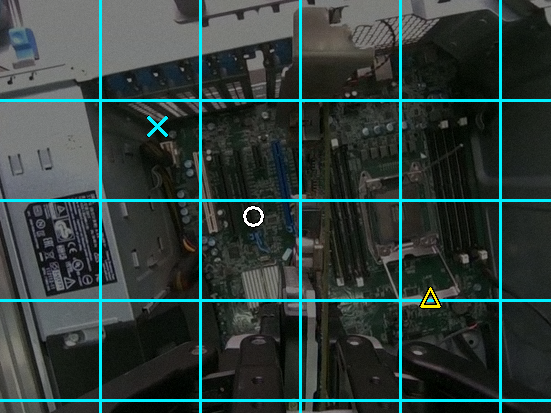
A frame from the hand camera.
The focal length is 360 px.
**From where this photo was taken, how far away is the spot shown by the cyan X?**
38.0 centimeters

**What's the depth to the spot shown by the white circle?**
38.0 centimeters

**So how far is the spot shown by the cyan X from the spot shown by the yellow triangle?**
32.7 centimeters

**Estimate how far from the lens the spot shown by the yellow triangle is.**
34.5 centimeters

